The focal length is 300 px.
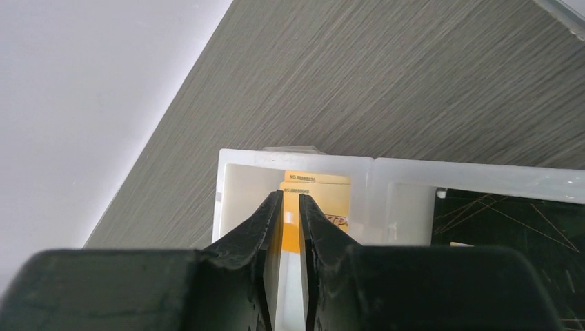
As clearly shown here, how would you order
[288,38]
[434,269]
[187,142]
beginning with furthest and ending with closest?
[187,142]
[288,38]
[434,269]

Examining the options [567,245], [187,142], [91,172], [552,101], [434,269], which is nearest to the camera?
[434,269]

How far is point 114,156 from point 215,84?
0.881 ft

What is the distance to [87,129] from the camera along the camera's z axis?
43.3cm

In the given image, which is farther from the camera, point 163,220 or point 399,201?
point 163,220

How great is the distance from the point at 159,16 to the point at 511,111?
360 mm

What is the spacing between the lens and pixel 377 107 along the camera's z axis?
223 millimetres

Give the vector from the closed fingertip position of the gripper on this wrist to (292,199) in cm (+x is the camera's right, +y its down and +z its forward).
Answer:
(0.2, 0.1, 1.2)

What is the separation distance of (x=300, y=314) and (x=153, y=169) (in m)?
0.33

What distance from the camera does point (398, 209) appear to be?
0.447ft

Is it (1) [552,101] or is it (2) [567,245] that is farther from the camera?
(1) [552,101]

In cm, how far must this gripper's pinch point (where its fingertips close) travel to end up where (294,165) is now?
2.7

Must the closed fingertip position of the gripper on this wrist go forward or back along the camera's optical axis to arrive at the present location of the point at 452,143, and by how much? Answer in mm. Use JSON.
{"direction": "forward", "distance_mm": 38}

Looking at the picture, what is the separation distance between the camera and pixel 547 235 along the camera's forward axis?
0.13 metres

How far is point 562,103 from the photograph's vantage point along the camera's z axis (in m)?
0.15

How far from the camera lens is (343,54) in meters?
0.24

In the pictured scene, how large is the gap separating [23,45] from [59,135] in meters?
0.15

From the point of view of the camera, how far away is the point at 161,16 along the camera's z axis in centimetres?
34.5

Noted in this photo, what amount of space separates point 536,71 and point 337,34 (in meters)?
0.14

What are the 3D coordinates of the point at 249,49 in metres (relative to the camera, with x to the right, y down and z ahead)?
(-0.049, -0.127, 0.323)

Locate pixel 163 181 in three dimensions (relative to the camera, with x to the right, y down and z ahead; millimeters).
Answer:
(-194, 21, 439)

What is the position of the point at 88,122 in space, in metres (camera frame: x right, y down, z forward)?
(-0.294, -0.063, 0.423)

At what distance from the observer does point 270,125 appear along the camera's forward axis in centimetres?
29.7

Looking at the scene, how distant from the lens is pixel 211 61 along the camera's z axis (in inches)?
14.56

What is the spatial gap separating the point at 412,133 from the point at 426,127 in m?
0.01

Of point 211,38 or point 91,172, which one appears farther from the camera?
point 91,172

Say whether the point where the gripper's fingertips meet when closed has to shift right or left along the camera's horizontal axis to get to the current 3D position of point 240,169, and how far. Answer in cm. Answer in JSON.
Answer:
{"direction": "left", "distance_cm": 3.6}
